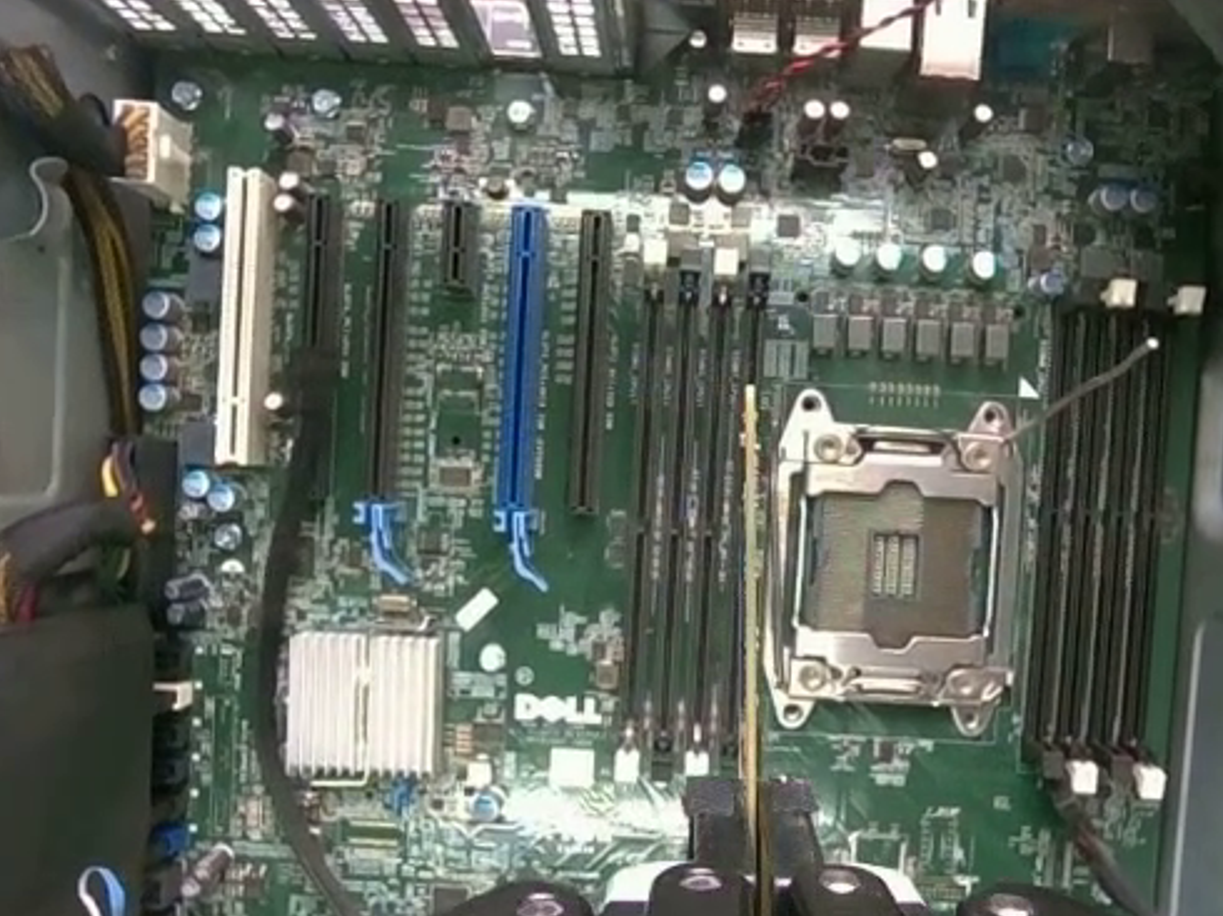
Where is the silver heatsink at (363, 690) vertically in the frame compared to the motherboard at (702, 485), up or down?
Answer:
down
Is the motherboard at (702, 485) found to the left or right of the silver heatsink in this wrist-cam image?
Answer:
right
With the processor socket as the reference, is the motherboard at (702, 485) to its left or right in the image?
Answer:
left
